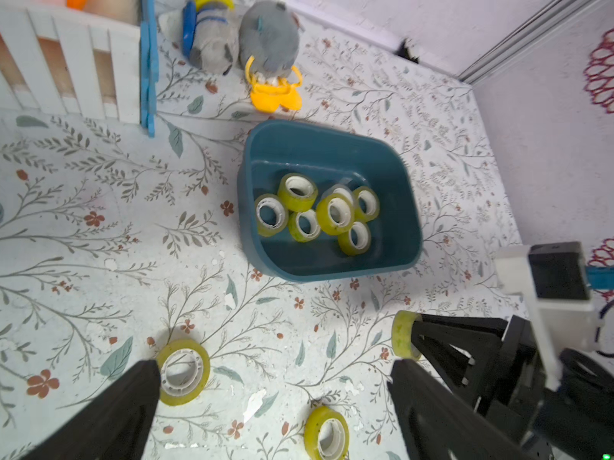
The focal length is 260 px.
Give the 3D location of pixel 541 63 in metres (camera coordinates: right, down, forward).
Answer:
(0.567, -0.381, 0.687)

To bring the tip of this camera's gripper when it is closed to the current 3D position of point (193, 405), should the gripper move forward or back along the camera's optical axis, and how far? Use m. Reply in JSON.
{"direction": "forward", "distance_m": 0.139}

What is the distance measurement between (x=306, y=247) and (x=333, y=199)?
0.225 feet

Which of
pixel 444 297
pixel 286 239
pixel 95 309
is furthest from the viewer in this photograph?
pixel 444 297

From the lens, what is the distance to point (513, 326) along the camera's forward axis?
0.25 m

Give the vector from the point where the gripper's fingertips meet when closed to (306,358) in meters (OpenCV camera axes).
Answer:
(0.006, 0.094, 0.212)

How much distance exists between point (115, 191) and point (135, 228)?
39 mm

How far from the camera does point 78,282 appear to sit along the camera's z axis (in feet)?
0.68

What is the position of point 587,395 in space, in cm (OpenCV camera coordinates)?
(18.6, 10.3, 19.3)

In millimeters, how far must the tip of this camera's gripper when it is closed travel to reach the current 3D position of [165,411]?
200

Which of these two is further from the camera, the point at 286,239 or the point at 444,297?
the point at 444,297

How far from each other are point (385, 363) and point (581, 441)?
197 millimetres

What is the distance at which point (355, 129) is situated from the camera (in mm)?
460

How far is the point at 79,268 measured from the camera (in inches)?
8.30

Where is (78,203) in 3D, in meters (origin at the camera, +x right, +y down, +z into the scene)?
(-0.214, -0.023, 0.221)

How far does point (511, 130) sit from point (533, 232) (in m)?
0.26

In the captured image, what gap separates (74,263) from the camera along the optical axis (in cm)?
20.9

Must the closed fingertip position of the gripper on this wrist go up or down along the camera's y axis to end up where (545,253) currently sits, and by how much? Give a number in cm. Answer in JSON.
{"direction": "up", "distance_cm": 3.4}

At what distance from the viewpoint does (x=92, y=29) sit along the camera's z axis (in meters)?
0.17

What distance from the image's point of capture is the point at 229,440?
0.24m

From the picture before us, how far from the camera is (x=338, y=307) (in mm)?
350

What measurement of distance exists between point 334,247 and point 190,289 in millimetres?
194

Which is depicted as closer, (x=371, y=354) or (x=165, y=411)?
(x=165, y=411)

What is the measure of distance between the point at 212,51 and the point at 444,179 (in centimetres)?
50.0

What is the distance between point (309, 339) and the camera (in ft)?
1.04

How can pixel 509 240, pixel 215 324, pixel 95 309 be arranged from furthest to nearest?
pixel 509 240 > pixel 215 324 > pixel 95 309

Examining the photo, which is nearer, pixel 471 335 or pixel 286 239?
pixel 471 335
